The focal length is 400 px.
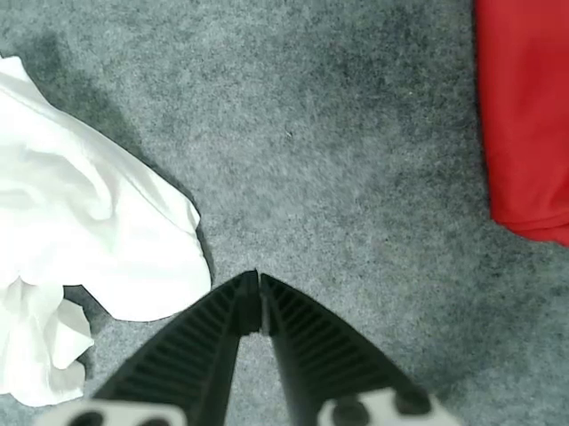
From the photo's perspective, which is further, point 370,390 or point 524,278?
point 524,278

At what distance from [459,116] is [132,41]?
0.176 meters

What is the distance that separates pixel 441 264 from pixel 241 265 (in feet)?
0.379

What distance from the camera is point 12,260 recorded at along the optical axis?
0.182 meters

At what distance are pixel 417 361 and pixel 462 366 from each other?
0.027m

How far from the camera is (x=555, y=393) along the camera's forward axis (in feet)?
0.803

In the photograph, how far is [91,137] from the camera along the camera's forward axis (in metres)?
0.200

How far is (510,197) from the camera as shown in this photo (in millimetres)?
193

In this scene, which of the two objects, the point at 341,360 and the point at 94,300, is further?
the point at 94,300

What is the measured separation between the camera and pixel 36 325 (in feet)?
0.674

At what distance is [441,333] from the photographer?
0.787 feet

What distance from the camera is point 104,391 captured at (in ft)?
0.263

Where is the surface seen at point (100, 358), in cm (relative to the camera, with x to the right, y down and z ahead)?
(-11.6, 9.2, 25.5)

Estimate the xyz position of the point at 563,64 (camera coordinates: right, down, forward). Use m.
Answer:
(0.129, -0.069, 0.183)

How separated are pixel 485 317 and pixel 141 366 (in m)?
0.212

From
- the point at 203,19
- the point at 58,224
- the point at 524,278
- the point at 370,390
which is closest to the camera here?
the point at 370,390

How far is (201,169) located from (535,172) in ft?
0.550

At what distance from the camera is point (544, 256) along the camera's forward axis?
227mm

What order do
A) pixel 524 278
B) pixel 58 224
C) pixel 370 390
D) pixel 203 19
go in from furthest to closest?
pixel 524 278
pixel 203 19
pixel 58 224
pixel 370 390

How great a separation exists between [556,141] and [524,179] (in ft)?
0.072

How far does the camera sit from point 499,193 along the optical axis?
0.199 metres

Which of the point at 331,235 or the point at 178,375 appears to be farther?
the point at 331,235

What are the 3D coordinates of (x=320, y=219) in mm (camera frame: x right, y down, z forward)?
(21, 3, 228)
